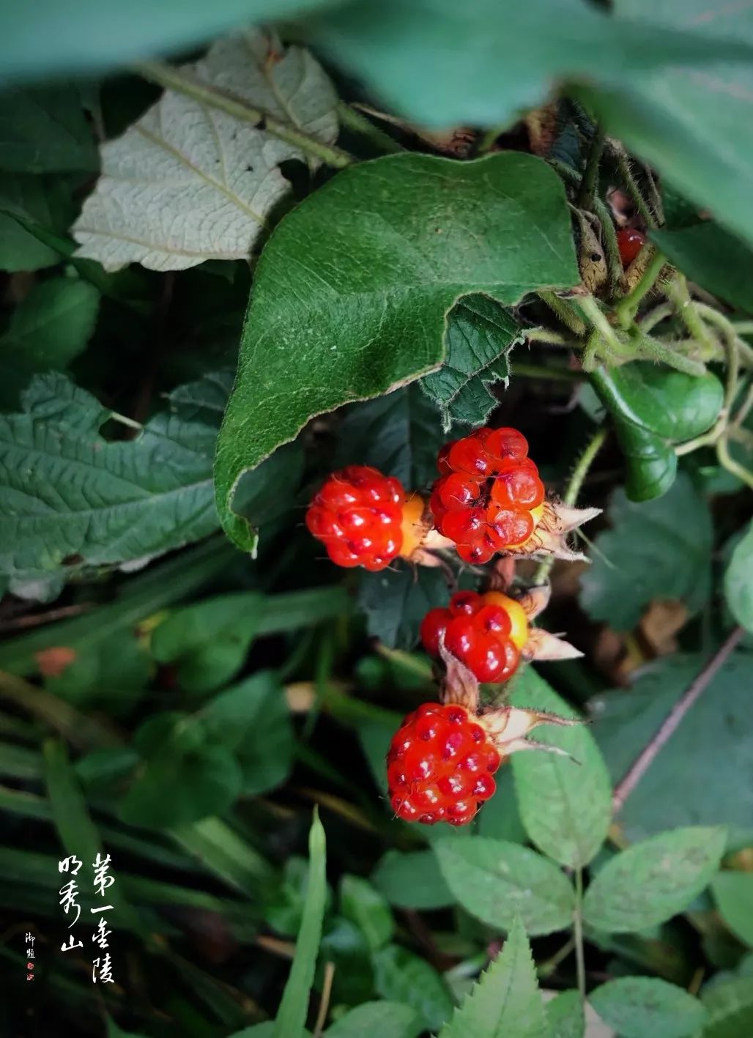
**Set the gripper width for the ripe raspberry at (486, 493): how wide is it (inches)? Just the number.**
0.5

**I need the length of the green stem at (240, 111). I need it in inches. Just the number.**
0.9

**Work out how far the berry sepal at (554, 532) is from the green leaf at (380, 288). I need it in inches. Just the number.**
1.2

